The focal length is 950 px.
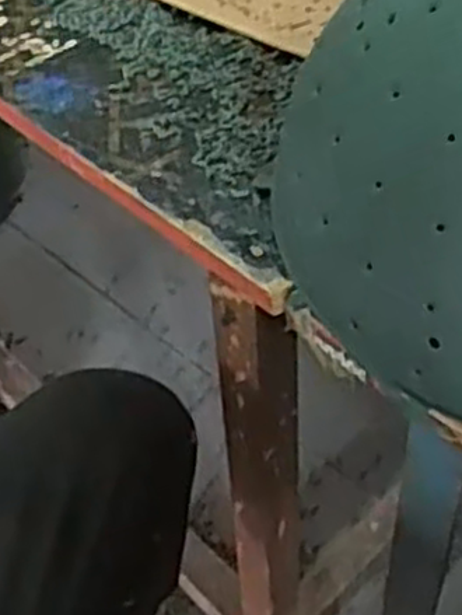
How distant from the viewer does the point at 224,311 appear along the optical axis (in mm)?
581

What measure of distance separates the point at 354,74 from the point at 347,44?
0.80 inches

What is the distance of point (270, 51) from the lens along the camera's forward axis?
59.2 centimetres

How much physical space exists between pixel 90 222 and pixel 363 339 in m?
1.17

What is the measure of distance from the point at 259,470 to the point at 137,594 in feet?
0.43

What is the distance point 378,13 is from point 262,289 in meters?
0.14

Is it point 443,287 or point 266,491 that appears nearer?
point 443,287

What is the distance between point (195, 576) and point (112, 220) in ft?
2.23

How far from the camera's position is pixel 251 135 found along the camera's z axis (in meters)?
0.54

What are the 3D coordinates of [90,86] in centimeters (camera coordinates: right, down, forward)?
(-8.8, -13.8, 58.5)

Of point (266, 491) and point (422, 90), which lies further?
point (266, 491)

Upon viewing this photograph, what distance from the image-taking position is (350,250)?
1.339 ft

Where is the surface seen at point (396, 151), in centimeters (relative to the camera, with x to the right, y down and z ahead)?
(6.7, -6.3, 37.8)

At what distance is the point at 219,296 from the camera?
571mm

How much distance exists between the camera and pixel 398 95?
381 millimetres

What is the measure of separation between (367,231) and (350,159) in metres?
0.03

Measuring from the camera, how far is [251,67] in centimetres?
58.3

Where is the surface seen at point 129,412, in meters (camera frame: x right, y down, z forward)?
(-0.060, 0.061, 0.581)

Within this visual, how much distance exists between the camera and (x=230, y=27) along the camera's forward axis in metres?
0.61

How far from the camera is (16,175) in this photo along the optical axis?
1551mm
